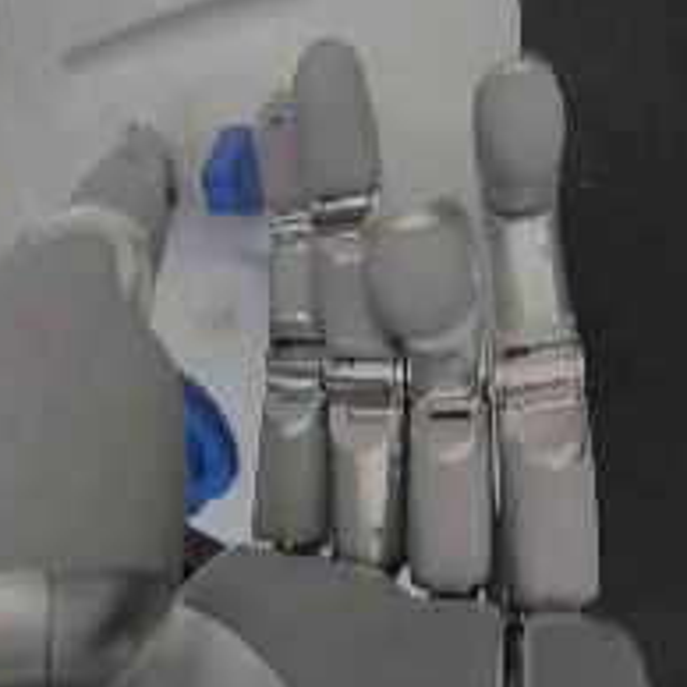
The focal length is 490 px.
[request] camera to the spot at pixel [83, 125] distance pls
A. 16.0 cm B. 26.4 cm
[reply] A
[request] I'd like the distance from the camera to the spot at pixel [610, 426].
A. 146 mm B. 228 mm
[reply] A
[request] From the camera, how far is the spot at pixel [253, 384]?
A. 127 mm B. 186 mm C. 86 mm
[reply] B
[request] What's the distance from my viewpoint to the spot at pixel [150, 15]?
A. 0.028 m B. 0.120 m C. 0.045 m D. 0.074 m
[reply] B
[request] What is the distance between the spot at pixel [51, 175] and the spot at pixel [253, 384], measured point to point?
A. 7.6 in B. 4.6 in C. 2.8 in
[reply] B
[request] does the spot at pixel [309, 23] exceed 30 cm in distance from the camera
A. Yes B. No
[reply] B
